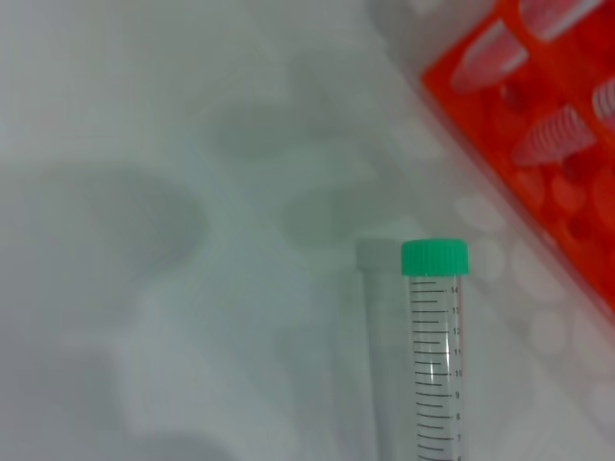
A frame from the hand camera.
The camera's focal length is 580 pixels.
depth of the tube @ (434, 355)
Measure in inches. -> 7.6 in
What's the range from the camera to point (569, 437)? Measure in inches. -> 8.7 in
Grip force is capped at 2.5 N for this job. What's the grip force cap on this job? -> The grip force cap is 2.5 N.
Estimate how far from the lens point (537, 108) is. Measure in inches. -> 8.9 in
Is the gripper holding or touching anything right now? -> No gripper is visible in the frame, so I can't see it holding or touching anything.
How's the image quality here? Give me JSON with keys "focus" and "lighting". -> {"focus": "soft overall, with the upper right corner blurrier", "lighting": "diffuse, with soft shadows on the pale surface"}
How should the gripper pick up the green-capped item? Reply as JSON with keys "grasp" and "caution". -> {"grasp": "close gently across the sides of the clear body, just below the cap", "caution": "avoid squeezing hard or twisting the cap loose"}
What's the distance to point (285, 251) from the camera position? Measure in inches. -> 7.9 in
